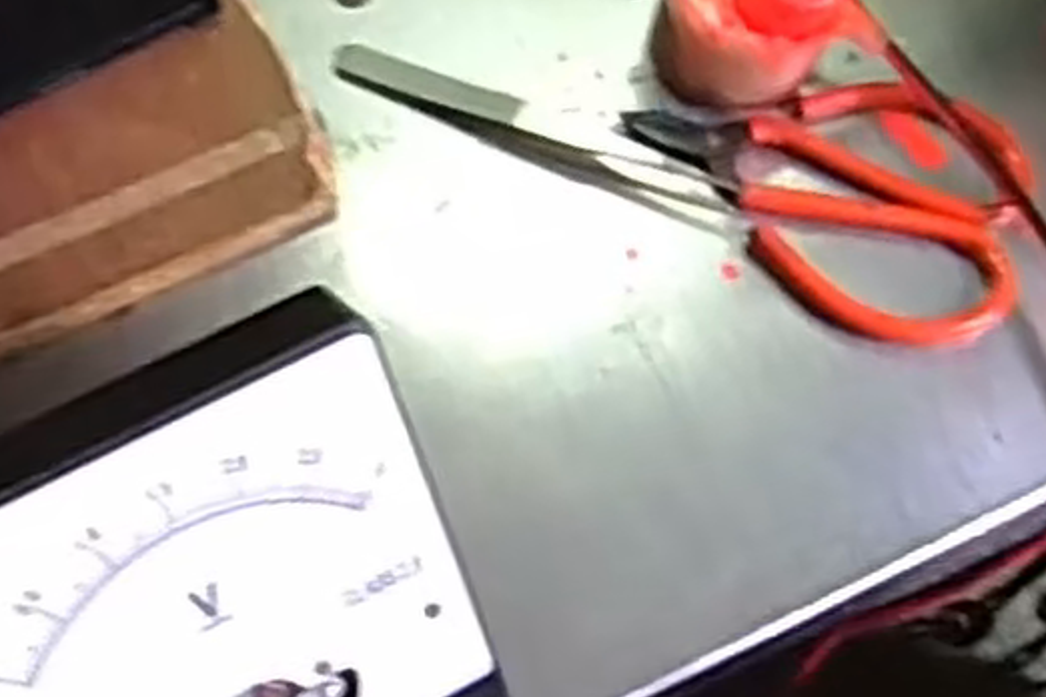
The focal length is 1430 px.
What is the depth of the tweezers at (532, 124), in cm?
39.7
